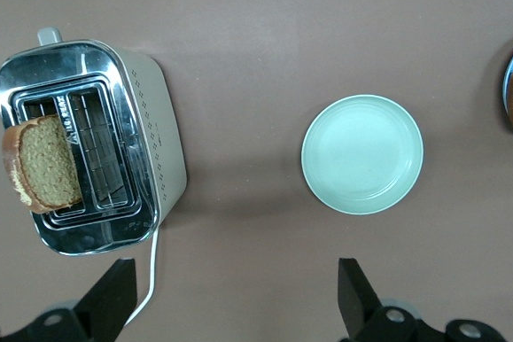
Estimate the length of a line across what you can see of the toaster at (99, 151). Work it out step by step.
True size ≈ 24.5 cm
Opposite edges: (65, 41), (128, 245)
Size in the image = √((128 − 65)² + (245 − 41)²) = 214 px
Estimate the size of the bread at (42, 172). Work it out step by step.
True size ≈ 10.1 cm
Opposite edges: (25, 122), (55, 209)
Size in the image = √((55 − 25)² + (209 − 122)²) = 92 px
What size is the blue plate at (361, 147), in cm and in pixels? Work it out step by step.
True size ≈ 19.9 cm
Opposite edges: (301, 154), (423, 154)
Size in the image = 423 − 301 = 122 px
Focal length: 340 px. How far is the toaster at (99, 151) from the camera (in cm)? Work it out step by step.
Distance = focal length × true size / size in the image = 340 × 24.5 / 214 = 38.9 cm
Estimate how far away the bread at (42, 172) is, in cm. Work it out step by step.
Distance = focal length × true size / size in the image = 340 × 10.1 / 92 = 37.3 cm
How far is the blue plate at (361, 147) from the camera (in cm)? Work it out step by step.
Distance = focal length × true size / size in the image = 340 × 19.9 / 122 = 55.5 cm
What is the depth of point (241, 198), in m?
0.590
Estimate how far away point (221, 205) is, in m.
0.592
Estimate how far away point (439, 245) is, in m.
0.603
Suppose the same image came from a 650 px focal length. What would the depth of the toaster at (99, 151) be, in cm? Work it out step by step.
Distance = focal length × true size / size in the image = 650 × 24.5 / 214 = 74.4 cm
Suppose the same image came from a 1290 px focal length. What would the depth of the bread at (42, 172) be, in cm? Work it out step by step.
Distance = focal length × true size / size in the image = 1290 × 10.1 / 92 = 141.6 cm
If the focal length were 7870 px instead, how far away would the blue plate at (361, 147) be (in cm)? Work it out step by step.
Distance = focal length × true size / size in the image = 7870 × 19.9 / 122 = 1283.7 cm
